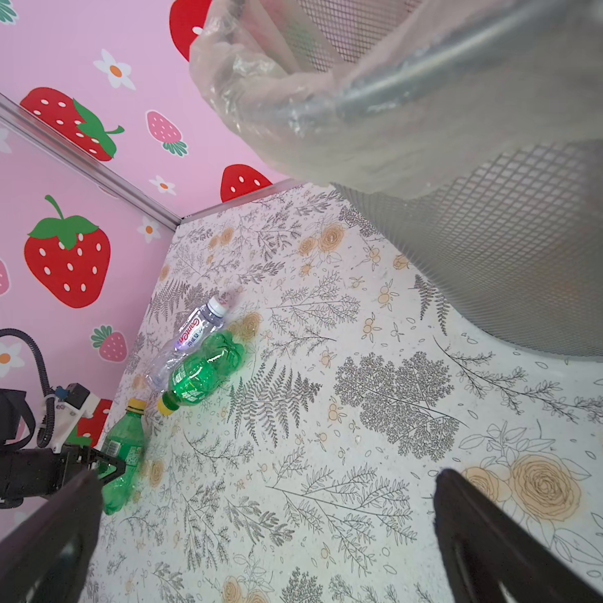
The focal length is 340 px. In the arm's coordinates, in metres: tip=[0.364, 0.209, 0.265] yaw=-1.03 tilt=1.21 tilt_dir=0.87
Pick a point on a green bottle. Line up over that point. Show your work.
Green bottle: at (214, 362)
Going straight down, the gripper lands at: (488, 530)
Error right in the picture ≈ -0.266 m
Error up in the picture ≈ 0.194 m
Picture right, in the arm's axes = (cos(yaw), sin(yaw)) = (cos(-1.03), sin(-1.03)) = (0.515, -0.857)
Picture up, in the arm's axes = (-sin(yaw), cos(yaw)) = (0.857, 0.515)
Move = error right * picture right + error up * picture up = -0.266 * (0.515, -0.857) + 0.194 * (0.857, 0.515) = (0.029, 0.328) m
Target = tip + move = (0.364, 0.209) + (0.029, 0.328) = (0.393, 0.537) m
Length of the move = sqrt(0.029^2 + 0.328^2) = 0.329 m
Lined up to begin with (within 0.02 m)? 0.329 >= 0.02, so no
